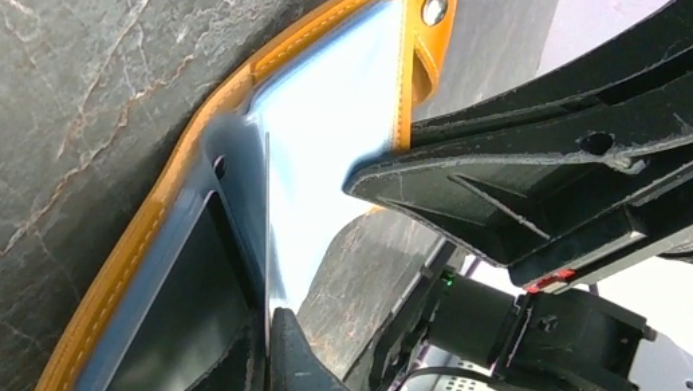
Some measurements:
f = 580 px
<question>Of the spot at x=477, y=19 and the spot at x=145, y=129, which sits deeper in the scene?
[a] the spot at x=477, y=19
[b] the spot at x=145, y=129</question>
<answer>[a]</answer>
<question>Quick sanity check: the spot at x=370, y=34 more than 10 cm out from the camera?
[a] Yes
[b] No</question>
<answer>[a]</answer>
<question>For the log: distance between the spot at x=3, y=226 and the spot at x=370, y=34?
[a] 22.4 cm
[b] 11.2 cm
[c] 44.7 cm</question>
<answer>[b]</answer>
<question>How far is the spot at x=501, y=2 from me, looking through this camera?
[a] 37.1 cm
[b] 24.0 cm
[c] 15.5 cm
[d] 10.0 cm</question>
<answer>[a]</answer>
